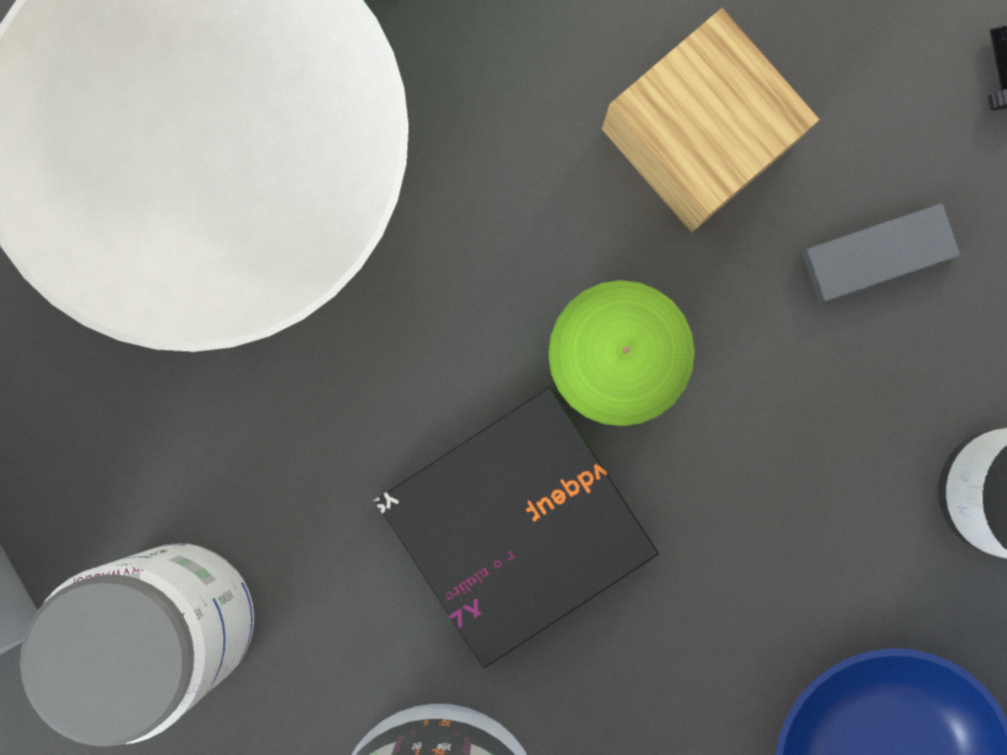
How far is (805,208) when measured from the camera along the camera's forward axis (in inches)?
30.61

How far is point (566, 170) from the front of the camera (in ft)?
2.553

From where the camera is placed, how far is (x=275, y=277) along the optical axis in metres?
0.759

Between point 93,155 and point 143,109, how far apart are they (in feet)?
0.097

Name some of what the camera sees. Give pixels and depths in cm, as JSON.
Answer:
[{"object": "box", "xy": [516, 527], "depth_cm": 74.7}, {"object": "bowl", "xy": [196, 160], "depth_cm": 77.5}]

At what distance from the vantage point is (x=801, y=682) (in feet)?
2.531

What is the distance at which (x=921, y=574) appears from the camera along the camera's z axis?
0.773 metres

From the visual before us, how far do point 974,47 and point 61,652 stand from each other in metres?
0.461

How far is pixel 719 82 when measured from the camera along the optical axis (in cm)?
71.9

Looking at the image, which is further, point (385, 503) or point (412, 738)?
point (385, 503)

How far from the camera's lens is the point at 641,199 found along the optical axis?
778 millimetres

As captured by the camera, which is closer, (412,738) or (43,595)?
(412,738)

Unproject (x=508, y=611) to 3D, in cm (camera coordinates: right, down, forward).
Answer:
(0.2, 9.8, 74.5)

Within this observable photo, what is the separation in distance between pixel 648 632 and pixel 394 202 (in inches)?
8.61

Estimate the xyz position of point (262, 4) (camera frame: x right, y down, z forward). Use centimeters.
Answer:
(-10.3, -15.9, 75.7)

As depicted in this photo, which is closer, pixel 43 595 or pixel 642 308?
pixel 642 308

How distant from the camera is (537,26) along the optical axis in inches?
30.72

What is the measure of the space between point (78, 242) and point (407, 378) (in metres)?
0.151
